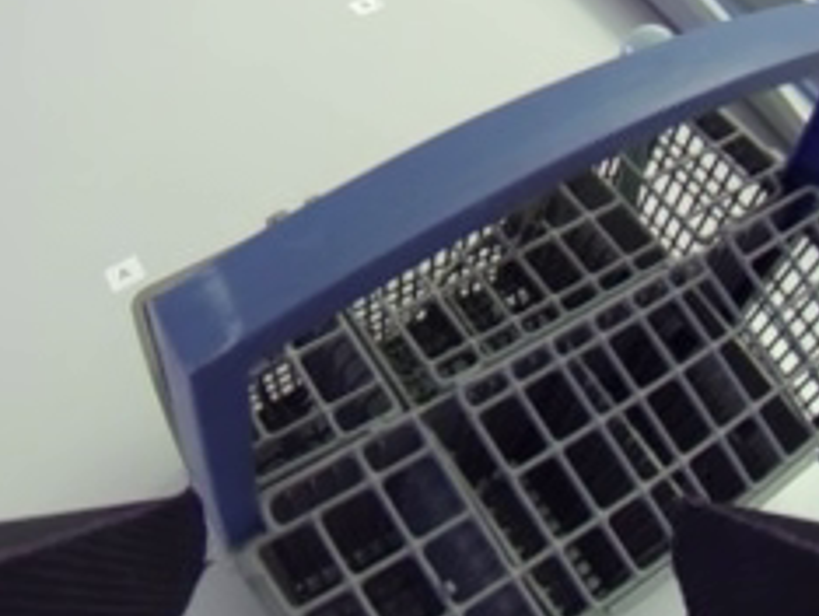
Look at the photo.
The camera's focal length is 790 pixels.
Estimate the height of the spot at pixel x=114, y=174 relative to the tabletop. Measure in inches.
0.0

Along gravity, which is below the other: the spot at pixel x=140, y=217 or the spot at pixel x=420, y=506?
spot at pixel x=140, y=217

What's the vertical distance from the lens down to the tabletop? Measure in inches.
12.5

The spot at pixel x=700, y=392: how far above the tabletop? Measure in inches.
4.6

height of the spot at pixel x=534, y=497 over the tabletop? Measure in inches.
4.5

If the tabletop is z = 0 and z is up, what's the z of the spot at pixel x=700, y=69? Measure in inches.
8.6

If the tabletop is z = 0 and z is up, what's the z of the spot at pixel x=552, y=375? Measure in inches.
4.8

